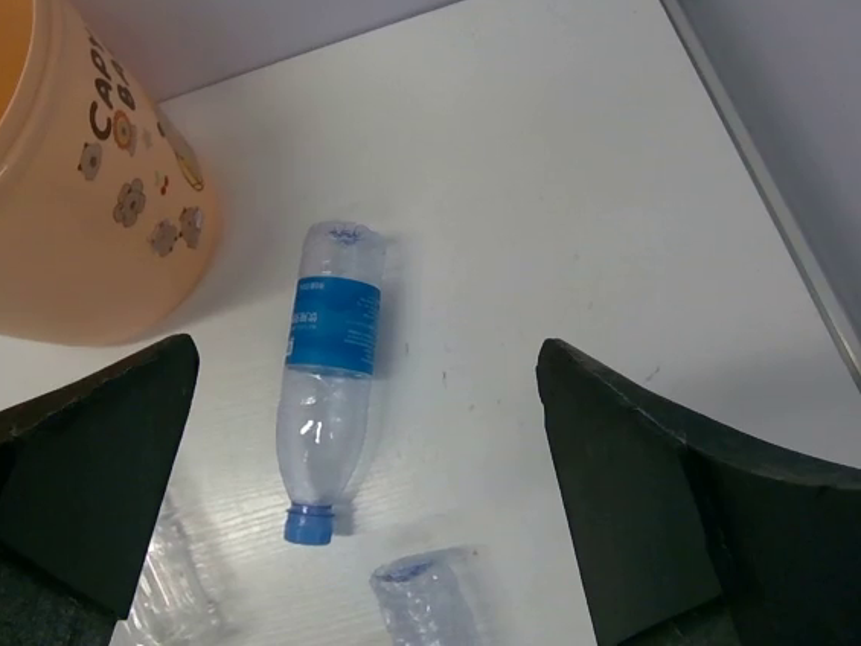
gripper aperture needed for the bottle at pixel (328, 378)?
6.0cm.
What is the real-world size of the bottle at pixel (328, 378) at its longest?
22.0cm.
